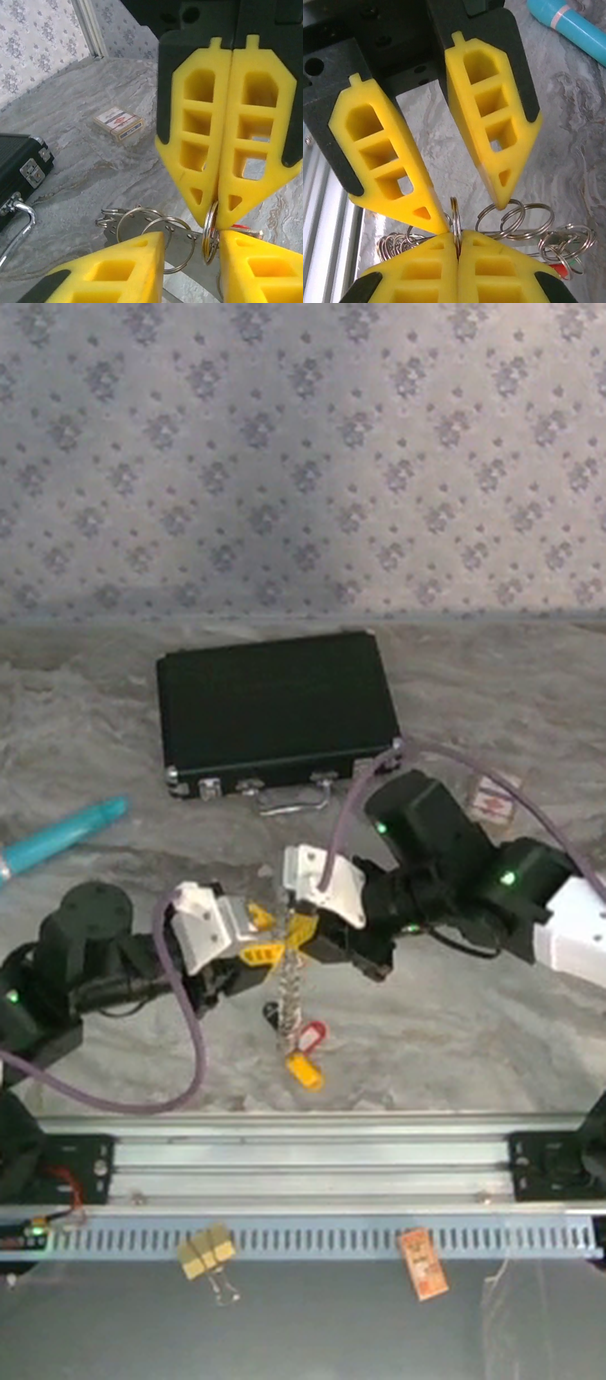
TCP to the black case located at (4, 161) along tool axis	8.8in
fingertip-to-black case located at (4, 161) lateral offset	Left 9.9in
